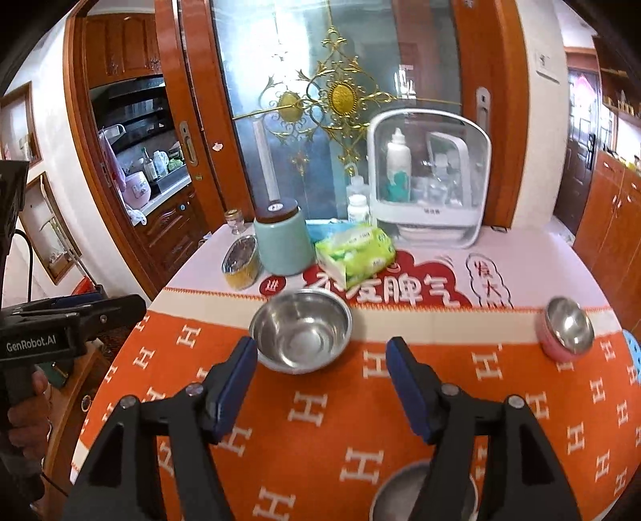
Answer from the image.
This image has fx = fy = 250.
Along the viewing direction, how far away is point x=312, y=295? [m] Looks like 0.389 m.
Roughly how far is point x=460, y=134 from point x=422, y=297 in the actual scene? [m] It comes to 0.337 m.
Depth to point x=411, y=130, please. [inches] About 15.8 in from the camera.
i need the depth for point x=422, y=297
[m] Around 0.413 m.
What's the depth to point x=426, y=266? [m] 0.474 m or so.
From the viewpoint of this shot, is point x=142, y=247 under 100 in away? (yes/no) yes
